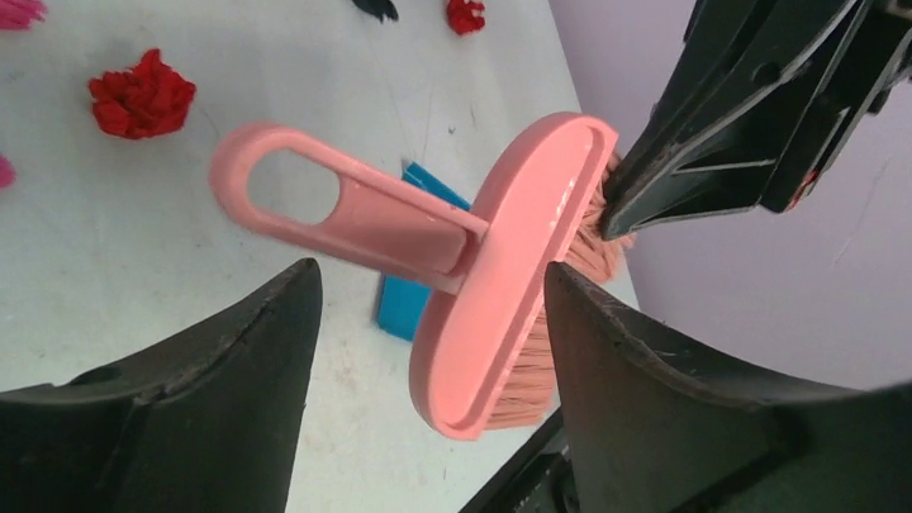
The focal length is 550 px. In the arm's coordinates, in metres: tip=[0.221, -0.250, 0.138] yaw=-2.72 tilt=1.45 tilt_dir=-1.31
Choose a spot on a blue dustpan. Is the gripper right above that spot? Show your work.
Blue dustpan: pixel (403, 297)
Spot straight below the gripper: (423, 278)
Offset right in the image ≈ 0.135 m, after correcting for the viewing angle (in raw pixels, the point is left of the landing spot)
Offset up in the image ≈ 0.058 m, after correcting for the viewing angle (in raw pixels, the point is below the landing spot)
Image right, in the arm's axes = (cos(yaw), sin(yaw)) = (cos(-2.72), sin(-2.72)) = (-0.912, -0.409)
Image up, in the arm's axes = (-sin(yaw), cos(yaw)) = (0.409, -0.912)
Move = offset right × image right + offset up × image up = 0.135 × (-0.912, -0.409) + 0.058 × (0.409, -0.912) = (-0.099, -0.108) m
Target = tip + move = (0.221, -0.250) + (-0.099, -0.108) = (0.122, -0.358) m
Length of the move = √((-0.099)² + (-0.108)²) = 0.147 m
Lined up (within 0.02 m)? 0.147 ≥ 0.02, so no
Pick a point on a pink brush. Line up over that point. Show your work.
Pink brush: pixel (478, 252)
Spot straight below the gripper: (423, 278)
Offset right in the image ≈ 0.016 m
Offset up in the image ≈ 0.011 m
Image right, in the arm's axes = (cos(yaw), sin(yaw)) = (cos(-2.72), sin(-2.72)) = (-0.912, -0.409)
Image up, in the arm's axes = (-sin(yaw), cos(yaw)) = (0.409, -0.912)
Move = offset right × image right + offset up × image up = 0.016 × (-0.912, -0.409) + 0.011 × (0.409, -0.912) = (-0.010, -0.017) m
Target = tip + move = (0.221, -0.250) + (-0.010, -0.017) = (0.211, -0.267) m
Length of the move = √((-0.010)² + (-0.017)²) = 0.01972 m
Lined up before the move (within 0.02 m)? 0.01972 < 0.02, so yes
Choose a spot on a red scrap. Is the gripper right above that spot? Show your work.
Red scrap: pixel (142, 95)
Spot straight below the gripper: (423, 278)
Offset right in the image ≈ -0.048 m
Offset up in the image ≈ 0.085 m
Image right, in the arm's axes = (cos(yaw), sin(yaw)) = (cos(-2.72), sin(-2.72)) = (-0.912, -0.409)
Image up, in the arm's axes = (-sin(yaw), cos(yaw)) = (0.409, -0.912)
Move = offset right × image right + offset up × image up = -0.048 × (-0.912, -0.409) + 0.085 × (0.409, -0.912) = (0.079, -0.058) m
Target = tip + move = (0.221, -0.250) + (0.079, -0.058) = (0.300, -0.308) m
Length of the move = √(0.079² + (-0.058)²) = 0.098 m
Lined up (within 0.02 m)? 0.098 ≥ 0.02, so no
